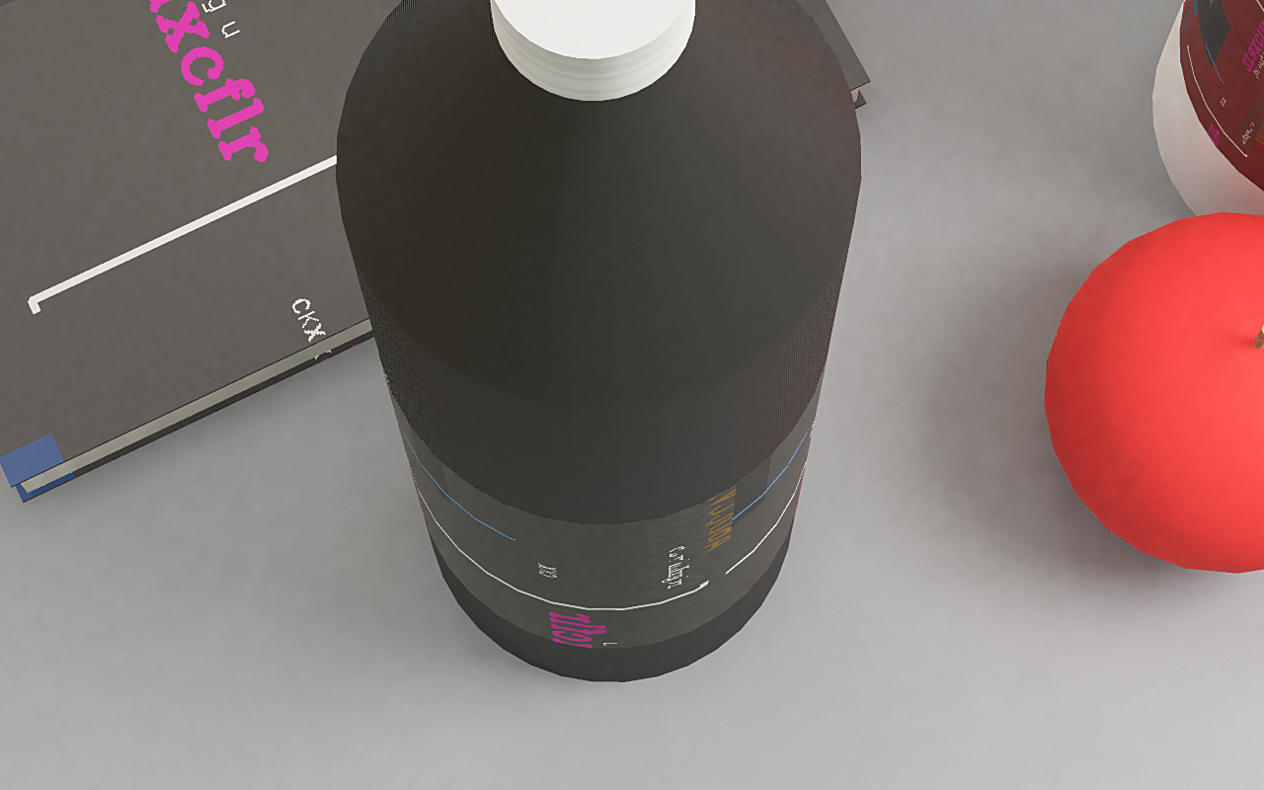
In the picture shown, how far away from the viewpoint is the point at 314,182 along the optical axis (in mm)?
741

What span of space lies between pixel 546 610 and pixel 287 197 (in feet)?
0.47

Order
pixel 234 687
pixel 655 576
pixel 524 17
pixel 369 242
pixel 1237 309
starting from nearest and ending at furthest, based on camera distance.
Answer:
pixel 524 17 < pixel 369 242 < pixel 655 576 < pixel 1237 309 < pixel 234 687

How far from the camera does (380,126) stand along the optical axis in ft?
1.62

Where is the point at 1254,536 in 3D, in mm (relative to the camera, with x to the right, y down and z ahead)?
(137, 31, 676)

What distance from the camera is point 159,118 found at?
2.447 feet

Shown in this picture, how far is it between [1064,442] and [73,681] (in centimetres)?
23.8

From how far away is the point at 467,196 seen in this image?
47.6 cm

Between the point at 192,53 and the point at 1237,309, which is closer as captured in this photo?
the point at 1237,309

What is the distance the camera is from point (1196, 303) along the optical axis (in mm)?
670

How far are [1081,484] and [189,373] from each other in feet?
0.69

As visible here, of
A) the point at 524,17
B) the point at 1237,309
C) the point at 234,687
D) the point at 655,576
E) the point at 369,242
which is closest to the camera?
the point at 524,17

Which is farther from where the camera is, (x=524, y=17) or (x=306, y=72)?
(x=306, y=72)

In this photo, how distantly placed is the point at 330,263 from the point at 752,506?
17.0cm

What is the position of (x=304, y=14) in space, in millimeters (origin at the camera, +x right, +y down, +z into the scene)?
(-81, -94, 753)

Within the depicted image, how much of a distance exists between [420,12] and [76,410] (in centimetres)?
25.5

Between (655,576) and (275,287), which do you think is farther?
(275,287)

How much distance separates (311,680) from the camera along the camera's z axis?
72.2 cm

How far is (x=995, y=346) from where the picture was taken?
74.5 centimetres

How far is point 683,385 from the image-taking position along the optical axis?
49.8 centimetres

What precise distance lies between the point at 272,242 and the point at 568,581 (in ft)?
0.51

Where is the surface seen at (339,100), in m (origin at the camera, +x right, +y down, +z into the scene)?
(-0.071, -0.072, 0.747)

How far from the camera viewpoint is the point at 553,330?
1.597ft
